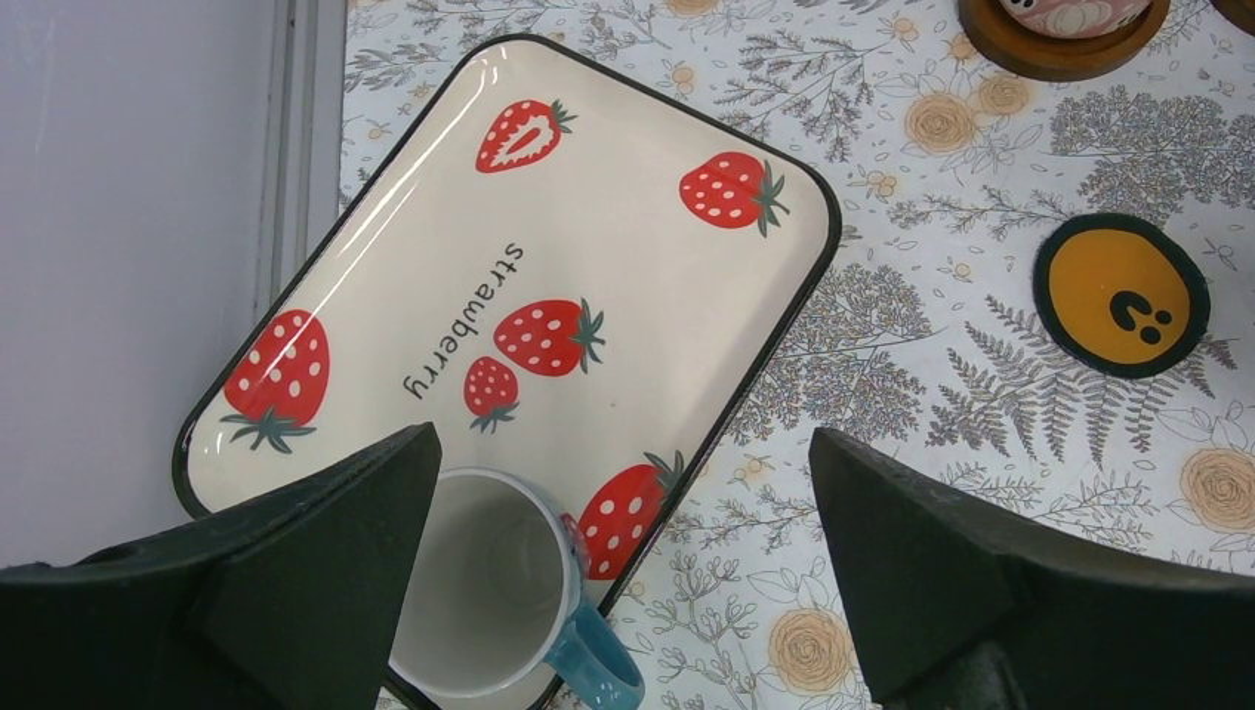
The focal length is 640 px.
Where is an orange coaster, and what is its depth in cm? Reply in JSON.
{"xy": [1122, 296], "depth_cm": 33.2}
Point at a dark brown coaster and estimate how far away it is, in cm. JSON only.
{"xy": [1044, 58], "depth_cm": 36.1}
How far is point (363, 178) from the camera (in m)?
0.416
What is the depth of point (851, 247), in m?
0.359
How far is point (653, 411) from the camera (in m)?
0.348
